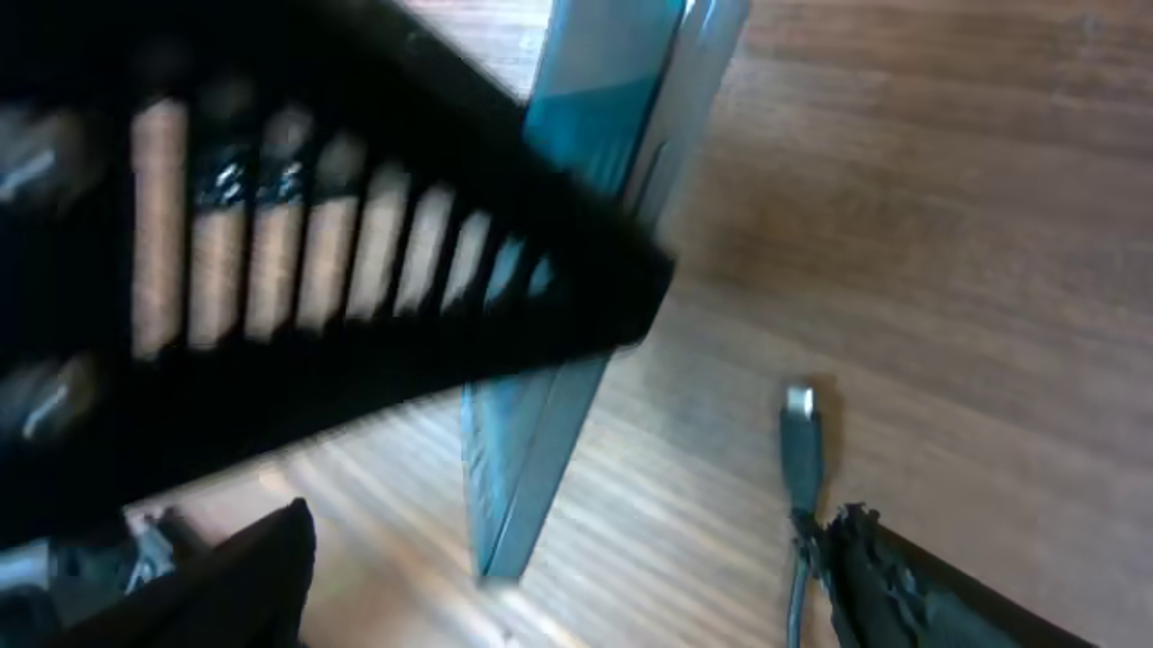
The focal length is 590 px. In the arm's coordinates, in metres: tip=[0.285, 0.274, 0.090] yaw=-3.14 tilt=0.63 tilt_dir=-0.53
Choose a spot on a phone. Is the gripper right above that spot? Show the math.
Phone: at (568, 386)
Spot straight below the gripper: (747, 401)
Offset right in the picture ~ -0.002 m
Offset up in the picture ~ 0.024 m
Picture right, in the arm's axes = (cos(yaw), sin(yaw)) = (cos(-3.14), sin(-3.14)) = (-1.000, -0.002)
Picture up, in the arm's axes = (-sin(yaw), cos(yaw)) = (0.002, -1.000)
Move = offset right * picture right + offset up * picture up = -0.002 * (-1.000, -0.002) + 0.024 * (0.002, -1.000) = (0.002, -0.024) m
Goal = tip + move = (0.285, 0.274) + (0.002, -0.024) = (0.287, 0.250) m
Distance to move = sqrt(0.002**2 + (-0.024)**2) = 0.024 m
Lined up (within 0.02 m)? 0.024 >= 0.02, so no
